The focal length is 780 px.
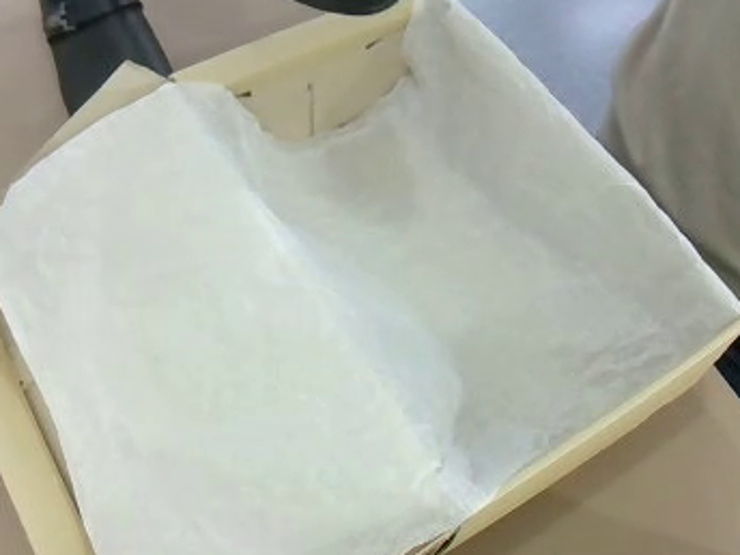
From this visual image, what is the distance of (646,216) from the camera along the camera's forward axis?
42.7cm

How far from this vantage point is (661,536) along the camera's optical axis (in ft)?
1.44

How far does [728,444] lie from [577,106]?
132.5 centimetres

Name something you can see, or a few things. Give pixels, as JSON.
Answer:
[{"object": "box", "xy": [31, 437]}]

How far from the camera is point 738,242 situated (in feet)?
1.72

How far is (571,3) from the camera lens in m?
1.85

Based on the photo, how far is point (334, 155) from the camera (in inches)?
22.08

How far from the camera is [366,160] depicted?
22.04 inches

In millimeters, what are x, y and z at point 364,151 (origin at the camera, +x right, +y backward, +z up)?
(-3, -563, 91)

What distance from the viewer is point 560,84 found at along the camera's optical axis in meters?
1.71

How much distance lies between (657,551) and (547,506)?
7.4 centimetres

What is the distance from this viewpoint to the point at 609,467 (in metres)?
0.47

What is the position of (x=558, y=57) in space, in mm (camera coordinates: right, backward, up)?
(443, -1759, 517)
